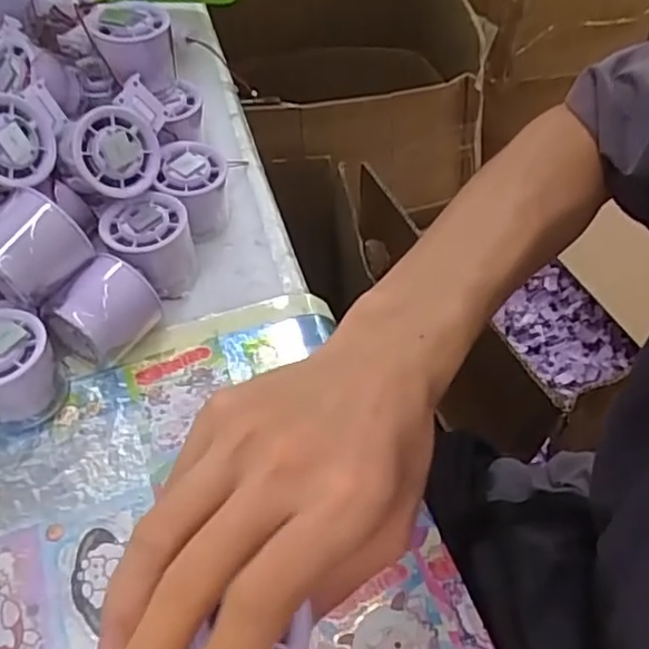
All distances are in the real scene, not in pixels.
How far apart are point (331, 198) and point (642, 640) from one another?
0.65 metres

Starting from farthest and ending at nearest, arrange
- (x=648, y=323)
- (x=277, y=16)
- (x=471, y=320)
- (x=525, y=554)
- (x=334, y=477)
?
(x=277, y=16) → (x=648, y=323) → (x=525, y=554) → (x=471, y=320) → (x=334, y=477)

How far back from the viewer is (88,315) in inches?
16.24

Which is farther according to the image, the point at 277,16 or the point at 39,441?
the point at 277,16

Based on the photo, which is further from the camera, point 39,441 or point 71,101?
point 71,101

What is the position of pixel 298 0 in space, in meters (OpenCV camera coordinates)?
(-0.040, -0.510, 1.043)

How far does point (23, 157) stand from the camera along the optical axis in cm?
43.5

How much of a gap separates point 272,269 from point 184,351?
0.10m

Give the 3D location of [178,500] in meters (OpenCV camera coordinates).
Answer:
(-0.047, 0.057, 0.214)

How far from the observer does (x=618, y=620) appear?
0.37 meters

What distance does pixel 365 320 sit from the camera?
0.900 ft

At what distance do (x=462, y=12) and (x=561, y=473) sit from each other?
31.19 inches

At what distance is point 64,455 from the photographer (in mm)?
411

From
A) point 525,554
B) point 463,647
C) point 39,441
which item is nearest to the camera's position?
point 463,647

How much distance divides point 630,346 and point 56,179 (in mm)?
798

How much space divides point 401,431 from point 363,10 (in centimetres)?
98.1

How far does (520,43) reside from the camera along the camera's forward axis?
1012mm

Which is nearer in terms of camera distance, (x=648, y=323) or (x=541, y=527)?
(x=541, y=527)

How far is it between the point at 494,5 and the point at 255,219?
25.70 inches

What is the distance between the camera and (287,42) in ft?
3.65

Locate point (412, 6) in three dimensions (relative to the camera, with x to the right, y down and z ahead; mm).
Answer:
(140, -505, 1044)

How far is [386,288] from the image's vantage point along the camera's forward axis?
28.7 cm

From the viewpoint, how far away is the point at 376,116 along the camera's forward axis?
0.84m
